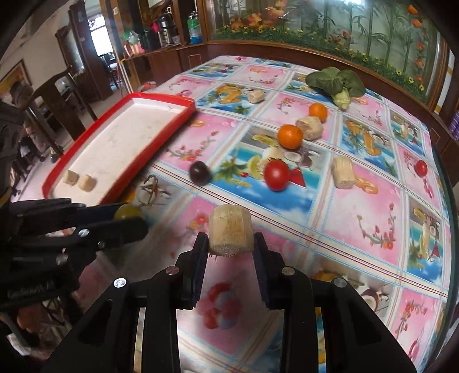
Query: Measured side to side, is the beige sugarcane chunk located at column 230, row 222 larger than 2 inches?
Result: Nope.
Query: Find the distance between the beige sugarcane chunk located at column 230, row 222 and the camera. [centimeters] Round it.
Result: 11 centimeters.
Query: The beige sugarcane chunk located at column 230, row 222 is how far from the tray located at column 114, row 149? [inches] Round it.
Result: 10 inches.
